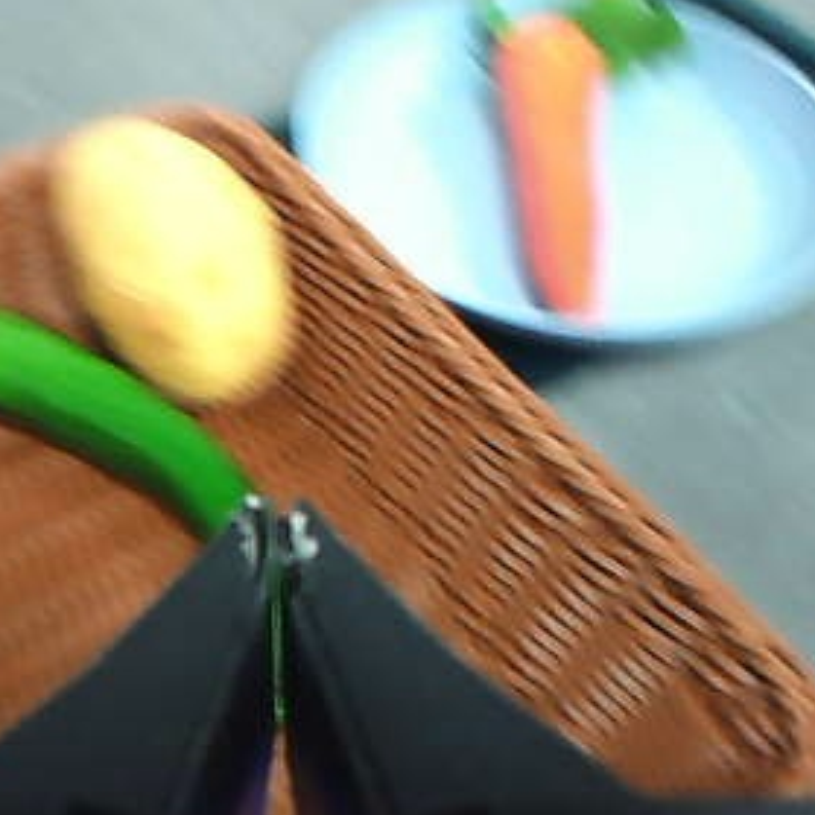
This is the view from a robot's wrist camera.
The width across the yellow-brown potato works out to 6 centimetres.
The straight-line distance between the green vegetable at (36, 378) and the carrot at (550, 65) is 24 centimetres.
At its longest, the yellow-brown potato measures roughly 9 centimetres.
